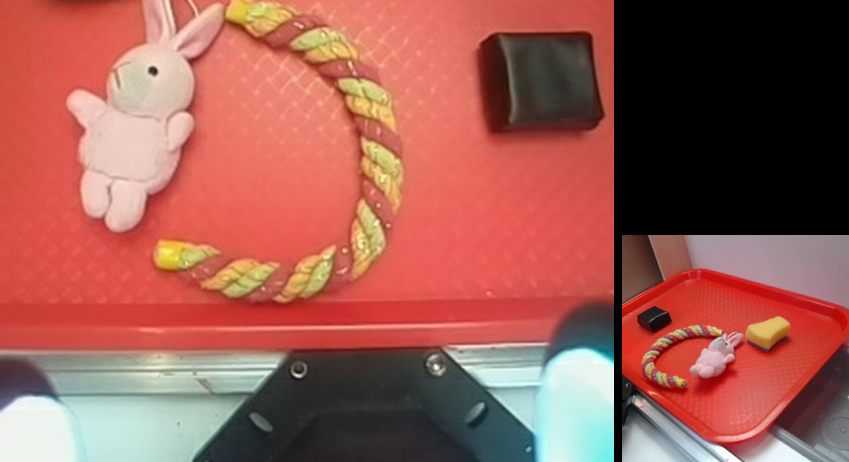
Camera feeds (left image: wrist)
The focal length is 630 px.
<question>What depth would a depth sensor at the camera report for the black block at pixel (540, 81) in cm? A rough figure will do. Format: JSON</question>
<answer>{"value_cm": 27}</answer>
<question>What depth would a depth sensor at the camera report for pixel (109, 321) in cm? A rough figure will do. Format: JSON</question>
<answer>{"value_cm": 28}</answer>
<question>What depth would a depth sensor at the camera report for the plush bunny at pixel (135, 111) in cm? A rough figure will do. Format: JSON</question>
<answer>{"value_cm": 26}</answer>
<question>What depth would a depth sensor at the camera report for pixel (260, 158) in cm? A rough figure will do. Format: JSON</question>
<answer>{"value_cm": 29}</answer>
<question>What depth would a depth sensor at the camera report for pixel (507, 205) in cm? A rough figure will do. Format: JSON</question>
<answer>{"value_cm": 29}</answer>
<question>What depth would a depth sensor at the camera report for pixel (395, 261) in cm? A rough figure will do. Format: JSON</question>
<answer>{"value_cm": 29}</answer>
<question>Estimate how far from the lens pixel (135, 44) is. Answer in cm. A rough figure will do. Format: JSON</question>
<answer>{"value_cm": 29}</answer>
<question>Estimate, in the real 3D scene, the distance from the plush bunny at pixel (135, 111) to the black block at pixel (540, 81). Answer in cm. A rough figure will do. Format: JSON</question>
<answer>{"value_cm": 17}</answer>
